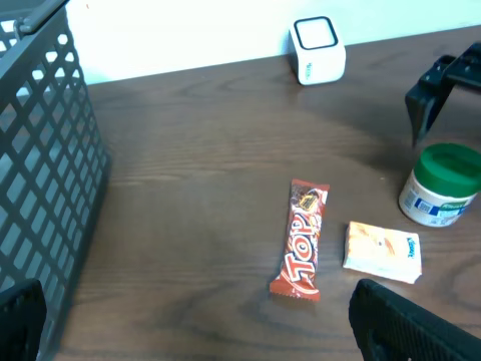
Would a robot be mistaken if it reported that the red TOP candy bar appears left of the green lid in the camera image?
No
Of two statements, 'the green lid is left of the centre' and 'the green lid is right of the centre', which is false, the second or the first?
The first
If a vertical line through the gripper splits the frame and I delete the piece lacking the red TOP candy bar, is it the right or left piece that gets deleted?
Left
